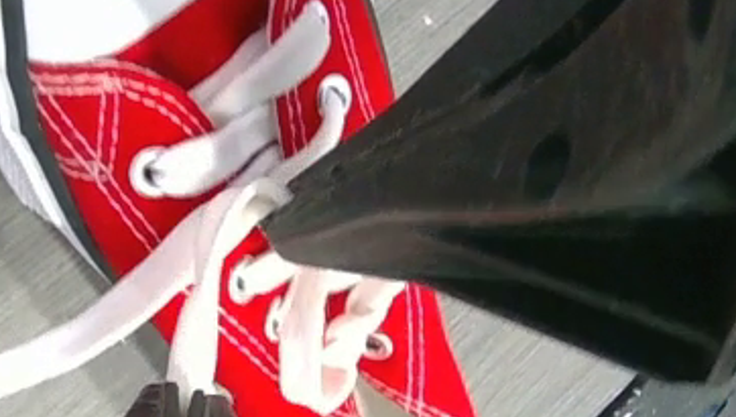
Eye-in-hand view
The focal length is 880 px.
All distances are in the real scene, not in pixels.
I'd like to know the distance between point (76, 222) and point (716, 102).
0.127 m
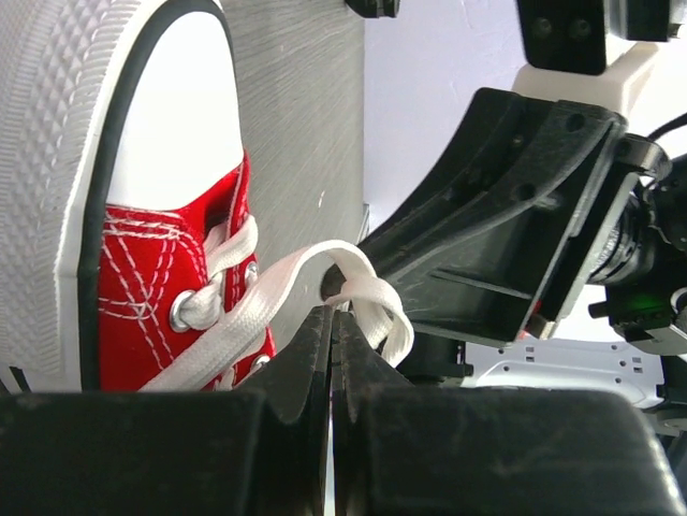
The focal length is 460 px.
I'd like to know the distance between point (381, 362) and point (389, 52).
0.644 m
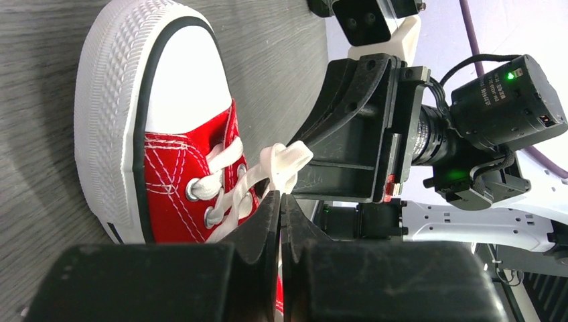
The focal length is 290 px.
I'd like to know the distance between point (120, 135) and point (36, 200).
0.039 m
